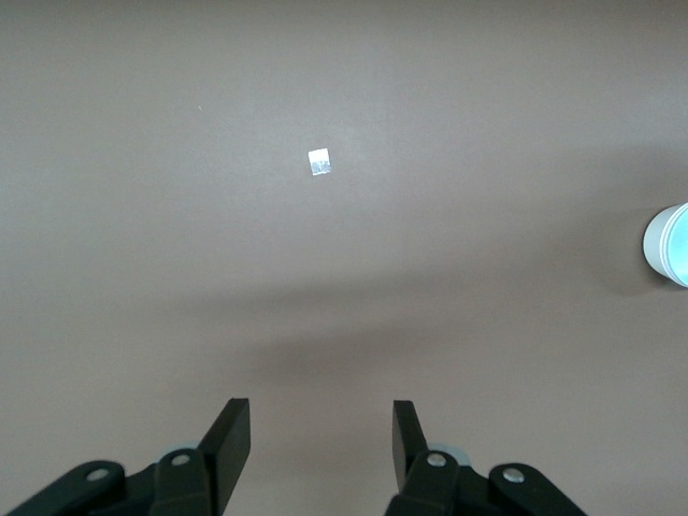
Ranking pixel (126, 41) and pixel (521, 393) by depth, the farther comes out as pixel (521, 393).
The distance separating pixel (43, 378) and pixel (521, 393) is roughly 65.4 cm.
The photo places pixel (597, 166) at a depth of 55.4 cm.
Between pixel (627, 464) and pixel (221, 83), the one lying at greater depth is pixel (627, 464).
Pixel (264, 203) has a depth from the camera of 53.6 cm.
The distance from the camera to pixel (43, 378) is 54.9 cm.
